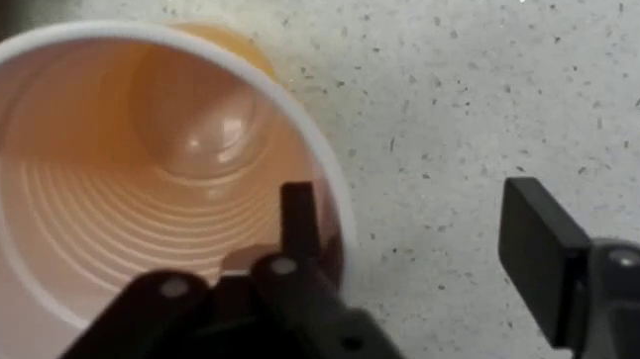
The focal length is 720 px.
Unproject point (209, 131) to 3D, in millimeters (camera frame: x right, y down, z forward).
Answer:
(-39, -17, 253)

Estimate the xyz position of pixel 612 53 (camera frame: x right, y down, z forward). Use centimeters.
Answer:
(9.6, -4.2, 24.3)

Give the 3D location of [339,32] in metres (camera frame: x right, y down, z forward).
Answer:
(0.006, -0.050, 0.245)

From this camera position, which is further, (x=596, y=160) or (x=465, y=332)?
(x=465, y=332)

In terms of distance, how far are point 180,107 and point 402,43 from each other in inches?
3.14

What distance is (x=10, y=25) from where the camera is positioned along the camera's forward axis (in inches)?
9.87

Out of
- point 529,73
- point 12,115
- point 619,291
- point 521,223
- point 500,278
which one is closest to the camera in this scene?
point 619,291

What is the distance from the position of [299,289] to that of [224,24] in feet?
0.500

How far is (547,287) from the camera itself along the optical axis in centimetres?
14.4

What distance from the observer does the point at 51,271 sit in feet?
0.632

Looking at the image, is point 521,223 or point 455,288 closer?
point 521,223

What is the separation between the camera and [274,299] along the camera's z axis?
0.113m

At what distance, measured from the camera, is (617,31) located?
0.240 meters

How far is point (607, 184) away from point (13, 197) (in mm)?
194

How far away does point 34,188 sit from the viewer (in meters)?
0.196

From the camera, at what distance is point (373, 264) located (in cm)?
27.4

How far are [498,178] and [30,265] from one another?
0.158 metres

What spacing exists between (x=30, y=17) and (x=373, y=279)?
0.158m

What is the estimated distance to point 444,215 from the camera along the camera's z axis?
10.44 inches

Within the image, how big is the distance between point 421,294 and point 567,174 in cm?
6.8

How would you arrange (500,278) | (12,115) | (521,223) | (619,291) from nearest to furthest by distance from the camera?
(619,291) < (521,223) < (12,115) < (500,278)

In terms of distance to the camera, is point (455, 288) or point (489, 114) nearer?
point (489, 114)

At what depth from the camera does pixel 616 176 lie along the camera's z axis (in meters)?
0.256
